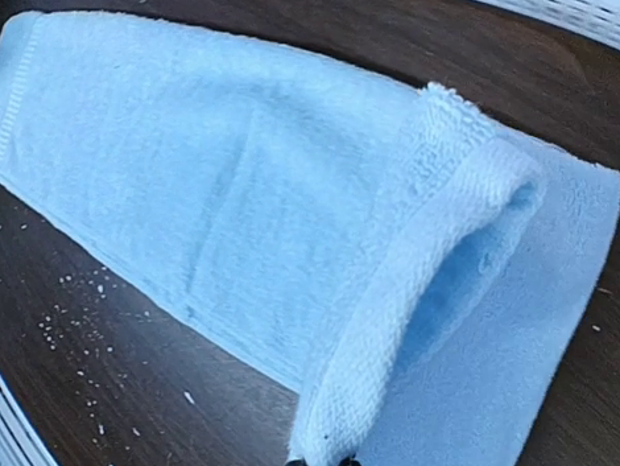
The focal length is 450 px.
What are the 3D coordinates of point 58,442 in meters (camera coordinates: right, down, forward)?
(-0.225, 0.185, 0.325)

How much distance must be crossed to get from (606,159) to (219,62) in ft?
0.740

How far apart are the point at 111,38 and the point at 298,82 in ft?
0.569

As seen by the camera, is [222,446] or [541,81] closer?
[541,81]

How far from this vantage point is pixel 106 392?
0.297m

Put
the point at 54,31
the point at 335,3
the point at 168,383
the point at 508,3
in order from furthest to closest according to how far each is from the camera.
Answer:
the point at 54,31
the point at 168,383
the point at 335,3
the point at 508,3

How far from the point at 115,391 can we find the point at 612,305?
1.052 feet

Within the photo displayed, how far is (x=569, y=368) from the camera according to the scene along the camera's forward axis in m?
0.184

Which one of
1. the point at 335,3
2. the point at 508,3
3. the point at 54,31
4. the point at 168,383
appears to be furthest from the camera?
the point at 54,31

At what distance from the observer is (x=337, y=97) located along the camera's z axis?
0.232 m

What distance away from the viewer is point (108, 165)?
0.969 ft

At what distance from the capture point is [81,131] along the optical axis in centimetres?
30.9

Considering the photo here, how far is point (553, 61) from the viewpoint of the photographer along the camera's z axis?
0.627 feet

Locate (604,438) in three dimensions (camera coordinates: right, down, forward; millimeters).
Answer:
(148, 103, 174)

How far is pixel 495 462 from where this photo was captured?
16.0 centimetres

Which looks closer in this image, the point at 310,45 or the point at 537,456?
the point at 537,456

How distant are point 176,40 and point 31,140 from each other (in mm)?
173

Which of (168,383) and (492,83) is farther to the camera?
(168,383)

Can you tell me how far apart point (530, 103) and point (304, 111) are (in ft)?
0.393

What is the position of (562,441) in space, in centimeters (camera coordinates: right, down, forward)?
(12.7, 10.4, 18.3)

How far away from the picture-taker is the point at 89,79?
309 mm

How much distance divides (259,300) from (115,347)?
0.422ft

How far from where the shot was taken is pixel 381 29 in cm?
22.6
